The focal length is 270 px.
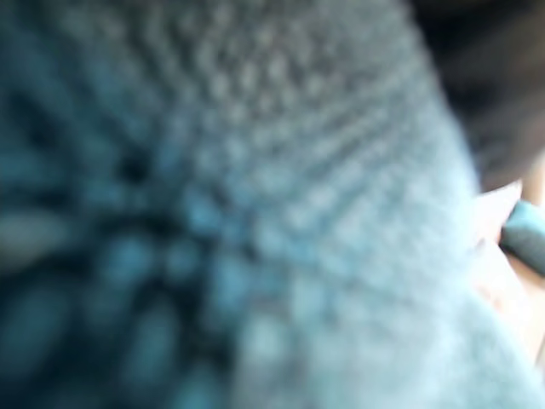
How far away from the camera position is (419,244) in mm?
92

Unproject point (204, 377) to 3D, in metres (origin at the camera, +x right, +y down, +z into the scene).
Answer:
(-0.018, 0.038, 0.065)

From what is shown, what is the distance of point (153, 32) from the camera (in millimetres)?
91

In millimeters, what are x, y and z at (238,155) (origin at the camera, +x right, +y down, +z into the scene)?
(-15, -24, 99)

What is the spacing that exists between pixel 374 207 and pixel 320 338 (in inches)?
2.35

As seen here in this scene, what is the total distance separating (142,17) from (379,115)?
89mm

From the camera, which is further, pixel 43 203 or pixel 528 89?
pixel 528 89

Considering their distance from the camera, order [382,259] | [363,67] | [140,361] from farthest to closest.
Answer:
[363,67], [382,259], [140,361]

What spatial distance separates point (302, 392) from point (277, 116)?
0.100 meters

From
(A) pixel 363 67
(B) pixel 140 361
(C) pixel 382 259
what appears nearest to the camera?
(B) pixel 140 361

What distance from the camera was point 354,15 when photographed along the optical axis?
0.333 ft

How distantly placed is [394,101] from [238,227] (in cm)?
7.9

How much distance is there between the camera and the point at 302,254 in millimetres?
70

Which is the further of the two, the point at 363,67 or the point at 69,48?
the point at 363,67

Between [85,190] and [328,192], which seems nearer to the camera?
[85,190]

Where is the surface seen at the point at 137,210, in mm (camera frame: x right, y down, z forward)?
(-40, -3, 76)

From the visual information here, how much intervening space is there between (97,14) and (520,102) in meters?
0.162

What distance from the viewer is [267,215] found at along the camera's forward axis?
0.097 meters

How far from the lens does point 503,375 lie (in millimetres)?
82

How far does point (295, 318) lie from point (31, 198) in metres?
0.076

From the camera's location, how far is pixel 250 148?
102 mm

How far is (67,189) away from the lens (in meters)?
0.069

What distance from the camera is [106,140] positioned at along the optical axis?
7.7cm
